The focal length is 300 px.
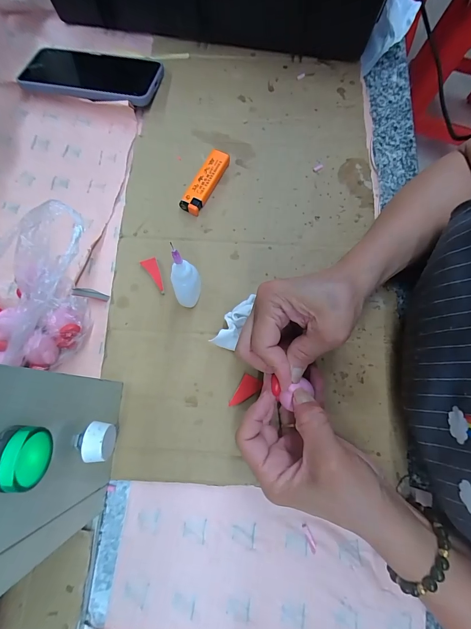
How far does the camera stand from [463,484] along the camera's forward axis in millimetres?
202

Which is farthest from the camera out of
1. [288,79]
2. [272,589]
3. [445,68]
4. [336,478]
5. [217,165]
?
[445,68]

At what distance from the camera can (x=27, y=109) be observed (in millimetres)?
372

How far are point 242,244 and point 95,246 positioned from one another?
0.158m

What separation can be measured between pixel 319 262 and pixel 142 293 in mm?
188

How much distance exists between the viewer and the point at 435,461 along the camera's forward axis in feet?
0.726

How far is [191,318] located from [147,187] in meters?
0.161

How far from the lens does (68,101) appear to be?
1.216ft

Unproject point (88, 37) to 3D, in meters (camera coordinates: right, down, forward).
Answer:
(-0.191, -0.360, 0.393)

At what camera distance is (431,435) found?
226mm

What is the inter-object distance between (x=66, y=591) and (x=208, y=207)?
36.1cm

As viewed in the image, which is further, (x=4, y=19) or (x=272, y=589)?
(x=4, y=19)

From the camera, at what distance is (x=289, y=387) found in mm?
240

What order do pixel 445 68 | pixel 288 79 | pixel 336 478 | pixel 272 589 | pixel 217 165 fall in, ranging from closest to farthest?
pixel 336 478, pixel 272 589, pixel 217 165, pixel 288 79, pixel 445 68

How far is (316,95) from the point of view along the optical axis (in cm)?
38.1

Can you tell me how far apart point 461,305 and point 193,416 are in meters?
0.230

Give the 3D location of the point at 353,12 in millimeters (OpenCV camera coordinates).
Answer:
(121, -311, 311)

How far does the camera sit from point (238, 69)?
0.395 meters

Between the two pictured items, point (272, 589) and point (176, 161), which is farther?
point (176, 161)

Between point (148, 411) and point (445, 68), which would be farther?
point (445, 68)

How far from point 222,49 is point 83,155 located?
9.06 inches

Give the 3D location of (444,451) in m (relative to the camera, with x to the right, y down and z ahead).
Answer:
(0.149, 0.098, 0.216)

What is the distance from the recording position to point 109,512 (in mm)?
263
